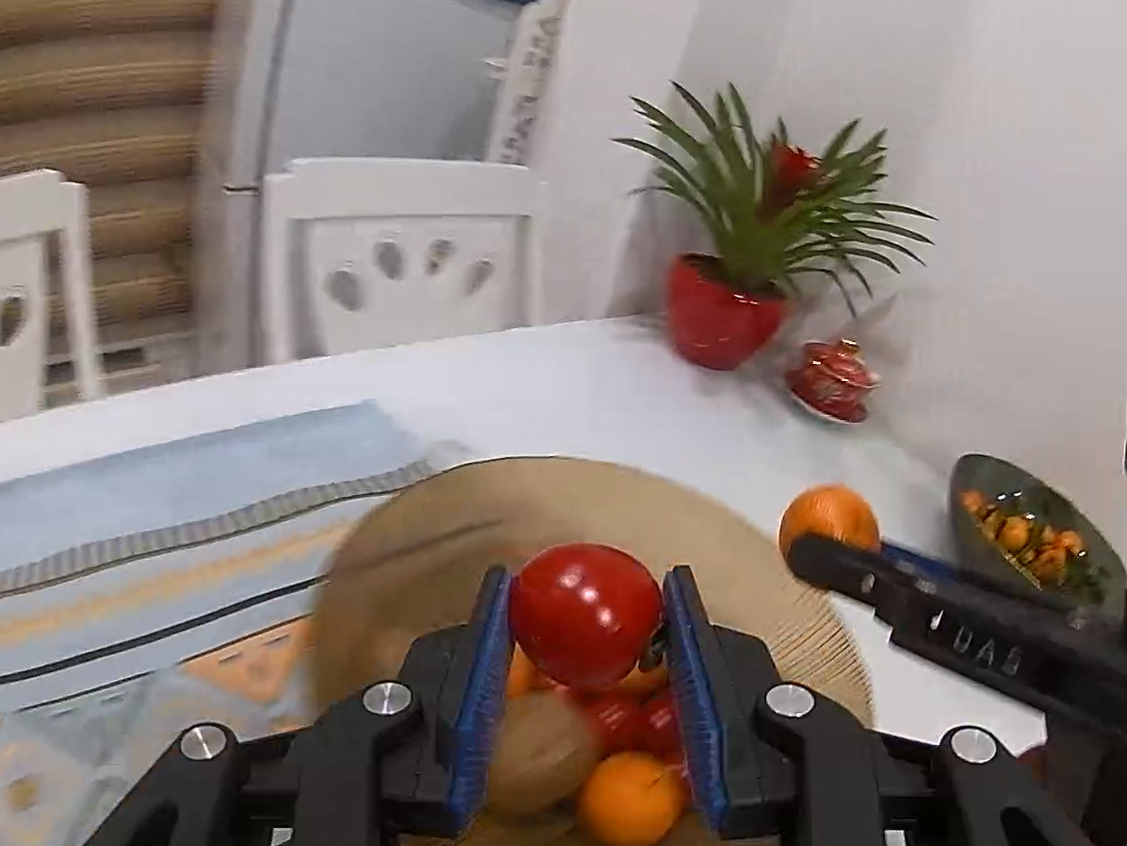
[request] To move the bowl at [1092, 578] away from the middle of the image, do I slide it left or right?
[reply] Right.
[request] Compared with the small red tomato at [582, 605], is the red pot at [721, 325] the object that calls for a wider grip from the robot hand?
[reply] Yes.
